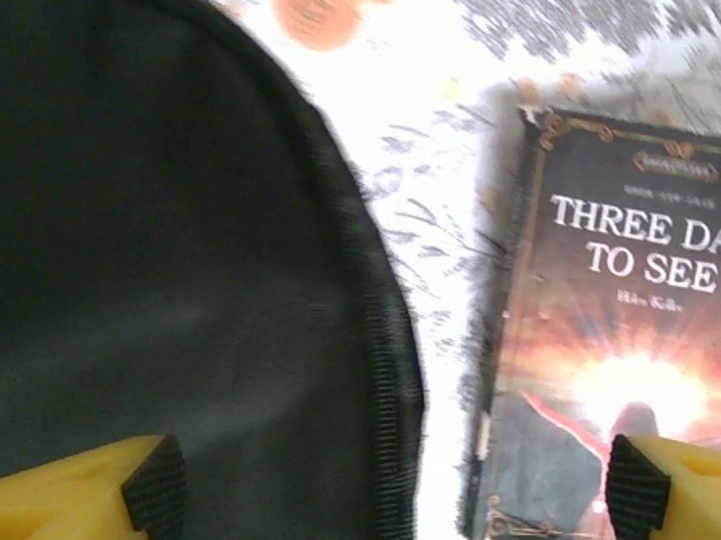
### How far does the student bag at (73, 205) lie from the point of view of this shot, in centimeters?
Close to 18.5 centimeters.

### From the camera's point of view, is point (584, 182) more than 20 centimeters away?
Yes.

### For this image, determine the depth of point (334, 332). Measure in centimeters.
About 18.0 centimeters.

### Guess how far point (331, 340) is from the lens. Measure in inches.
Somewhere near 7.1 inches.

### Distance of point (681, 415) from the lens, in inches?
Maybe 11.9 inches.

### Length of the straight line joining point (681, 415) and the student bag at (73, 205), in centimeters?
28.1 centimeters or so.

